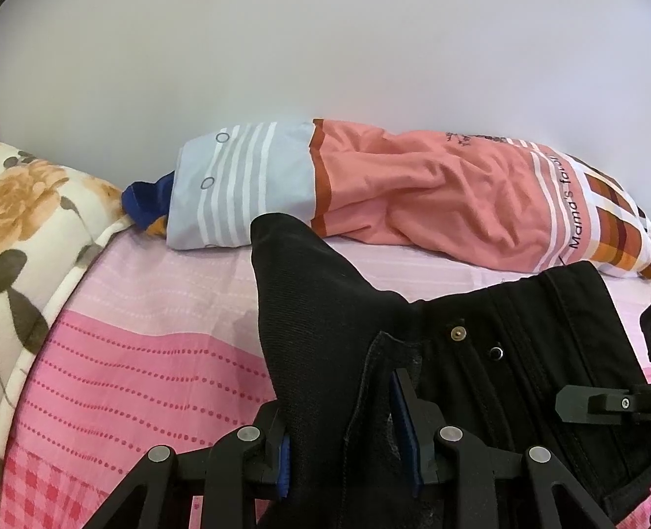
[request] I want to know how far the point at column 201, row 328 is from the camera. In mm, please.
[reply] 212
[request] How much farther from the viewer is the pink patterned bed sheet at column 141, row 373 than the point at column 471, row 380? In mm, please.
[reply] 54
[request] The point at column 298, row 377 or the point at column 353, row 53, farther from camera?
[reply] point at column 353, row 53
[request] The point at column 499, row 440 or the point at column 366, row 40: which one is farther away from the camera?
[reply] point at column 366, row 40
